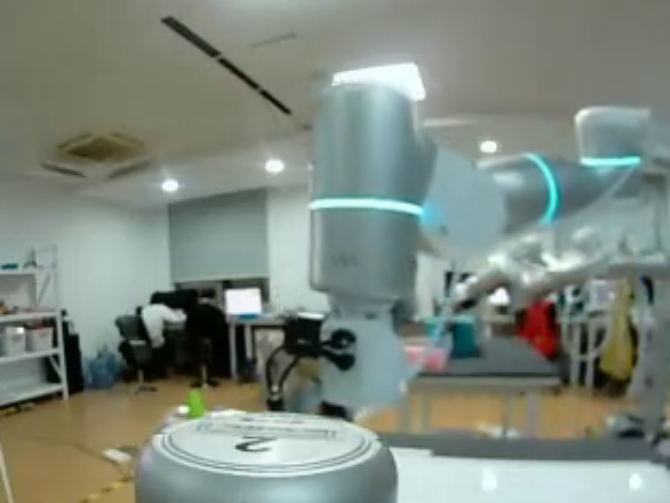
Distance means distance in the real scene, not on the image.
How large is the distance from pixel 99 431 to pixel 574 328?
186.17 inches

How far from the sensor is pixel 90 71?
8.471 feet

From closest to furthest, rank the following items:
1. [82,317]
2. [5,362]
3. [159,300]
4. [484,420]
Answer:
[484,420] → [5,362] → [82,317] → [159,300]

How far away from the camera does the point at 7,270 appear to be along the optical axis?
377.5 cm

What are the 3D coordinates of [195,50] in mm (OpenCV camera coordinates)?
(-831, -1332, 2628)

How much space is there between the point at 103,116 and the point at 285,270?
2.739 meters

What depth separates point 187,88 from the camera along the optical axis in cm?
313.7

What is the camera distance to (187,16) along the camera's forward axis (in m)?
2.249

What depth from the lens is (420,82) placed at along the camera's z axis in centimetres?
330.5

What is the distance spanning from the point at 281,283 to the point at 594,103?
152.51 inches

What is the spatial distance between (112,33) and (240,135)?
2.030 m

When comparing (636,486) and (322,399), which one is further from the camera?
(636,486)

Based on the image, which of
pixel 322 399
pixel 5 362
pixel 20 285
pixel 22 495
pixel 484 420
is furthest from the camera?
pixel 20 285

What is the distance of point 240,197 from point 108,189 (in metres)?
1.628

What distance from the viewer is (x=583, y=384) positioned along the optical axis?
423.2 centimetres

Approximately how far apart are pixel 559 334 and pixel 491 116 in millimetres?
2234

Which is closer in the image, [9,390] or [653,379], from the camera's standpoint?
[653,379]

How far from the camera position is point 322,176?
1.263 feet

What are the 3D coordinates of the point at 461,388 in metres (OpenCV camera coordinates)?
(0.477, 0.486, 1.579)

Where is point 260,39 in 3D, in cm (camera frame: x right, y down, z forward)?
(-41.9, -135.4, 261.6)

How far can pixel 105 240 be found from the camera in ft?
16.785

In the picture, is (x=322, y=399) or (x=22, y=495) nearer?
(x=322, y=399)

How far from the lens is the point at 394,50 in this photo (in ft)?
9.378
